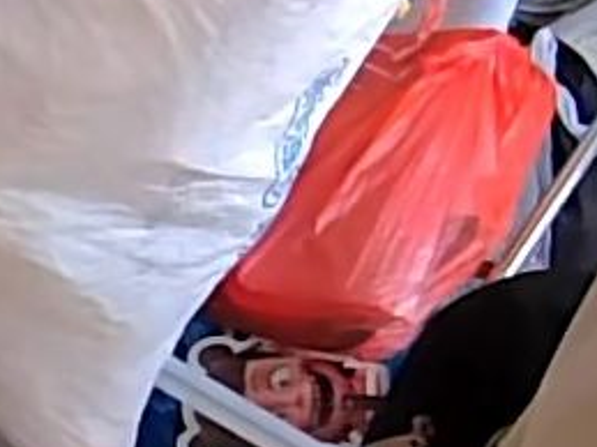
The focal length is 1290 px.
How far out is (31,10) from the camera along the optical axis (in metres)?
0.56

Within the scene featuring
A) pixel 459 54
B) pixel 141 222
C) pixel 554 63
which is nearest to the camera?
pixel 141 222

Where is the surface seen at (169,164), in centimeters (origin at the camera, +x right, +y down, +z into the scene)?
(-6.7, -3.0, 66.7)

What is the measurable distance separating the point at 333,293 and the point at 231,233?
376 millimetres

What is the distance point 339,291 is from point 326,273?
27 mm

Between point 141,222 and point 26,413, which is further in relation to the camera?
point 26,413

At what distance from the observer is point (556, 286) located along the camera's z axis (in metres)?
0.56

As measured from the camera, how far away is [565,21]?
1.70 metres

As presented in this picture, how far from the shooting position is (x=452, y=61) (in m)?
1.23

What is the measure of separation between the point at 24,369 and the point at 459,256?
481mm

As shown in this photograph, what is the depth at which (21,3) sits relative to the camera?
553 millimetres

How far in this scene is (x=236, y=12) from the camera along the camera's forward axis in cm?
55.9

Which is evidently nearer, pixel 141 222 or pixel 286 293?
pixel 141 222

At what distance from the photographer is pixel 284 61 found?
0.63 meters

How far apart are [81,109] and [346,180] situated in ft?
2.05

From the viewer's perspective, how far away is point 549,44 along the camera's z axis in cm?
154.3

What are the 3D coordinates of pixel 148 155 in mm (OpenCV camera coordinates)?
(-75, -34, 648)

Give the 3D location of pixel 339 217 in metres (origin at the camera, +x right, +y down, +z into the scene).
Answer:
(0.038, -0.005, 1.181)

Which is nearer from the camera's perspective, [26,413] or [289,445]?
[26,413]

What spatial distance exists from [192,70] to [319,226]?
0.61m

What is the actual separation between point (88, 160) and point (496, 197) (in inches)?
25.85

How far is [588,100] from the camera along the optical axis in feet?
5.07

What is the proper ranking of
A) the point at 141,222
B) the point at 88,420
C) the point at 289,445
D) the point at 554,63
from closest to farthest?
the point at 141,222 < the point at 88,420 < the point at 289,445 < the point at 554,63
